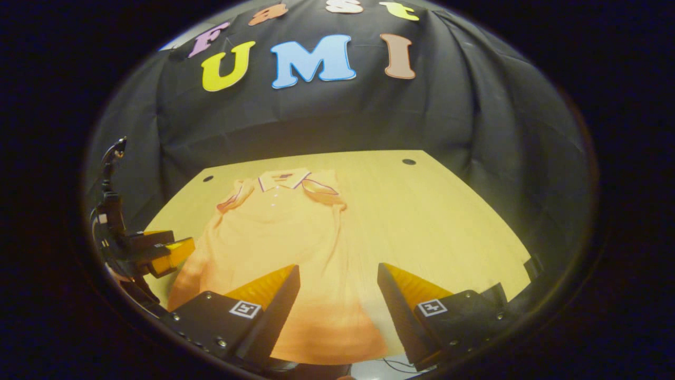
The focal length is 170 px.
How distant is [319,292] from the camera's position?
22.5 cm

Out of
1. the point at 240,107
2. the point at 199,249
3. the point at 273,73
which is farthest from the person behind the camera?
the point at 240,107

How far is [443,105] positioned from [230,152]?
1.039m

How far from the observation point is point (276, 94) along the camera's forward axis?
55.0 cm

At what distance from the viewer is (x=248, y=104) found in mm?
559

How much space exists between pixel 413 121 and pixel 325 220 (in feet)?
2.082

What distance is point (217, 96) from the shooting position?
1.638 feet

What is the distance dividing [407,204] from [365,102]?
0.502m

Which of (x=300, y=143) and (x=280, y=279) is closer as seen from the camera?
(x=280, y=279)

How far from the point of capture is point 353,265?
26.8 centimetres

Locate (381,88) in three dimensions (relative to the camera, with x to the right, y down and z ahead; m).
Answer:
(0.182, -0.499, 0.556)

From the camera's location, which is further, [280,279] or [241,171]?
[241,171]

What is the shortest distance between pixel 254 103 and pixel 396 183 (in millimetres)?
676

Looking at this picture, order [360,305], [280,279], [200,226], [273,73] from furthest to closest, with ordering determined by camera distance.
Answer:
[273,73]
[200,226]
[360,305]
[280,279]

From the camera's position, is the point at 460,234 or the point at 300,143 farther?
the point at 300,143

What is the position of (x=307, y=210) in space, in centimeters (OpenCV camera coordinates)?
(-7.1, 4.3, 39.1)

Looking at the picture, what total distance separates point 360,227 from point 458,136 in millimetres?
694

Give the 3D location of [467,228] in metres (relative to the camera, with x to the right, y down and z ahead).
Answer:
(0.304, 0.091, 0.302)

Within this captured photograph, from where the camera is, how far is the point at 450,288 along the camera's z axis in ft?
0.648

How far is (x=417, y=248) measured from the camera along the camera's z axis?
28.5 centimetres

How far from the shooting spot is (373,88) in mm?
555

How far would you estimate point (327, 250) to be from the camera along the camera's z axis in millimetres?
293

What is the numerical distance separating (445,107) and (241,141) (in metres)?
0.962
